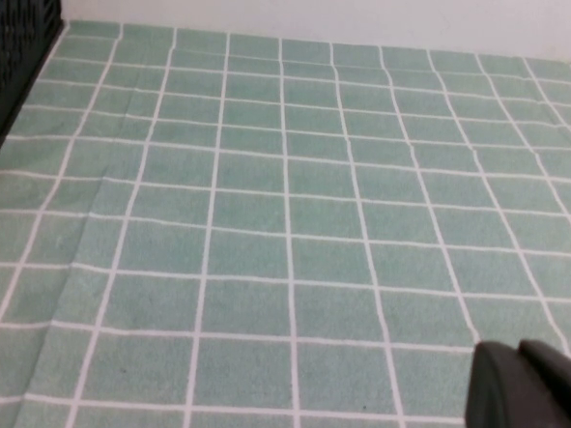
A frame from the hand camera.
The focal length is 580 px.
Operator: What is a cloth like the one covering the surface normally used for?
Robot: Covering a table
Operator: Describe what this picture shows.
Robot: A green surface with a grid of pale lines fills most of the view, with a dark object at the upper left and dark gripper tips at the lower right.
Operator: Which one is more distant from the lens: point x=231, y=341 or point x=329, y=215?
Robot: point x=329, y=215
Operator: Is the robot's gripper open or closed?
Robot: It can't be told for certain, because only a dark part of it shows at the lower right corner.
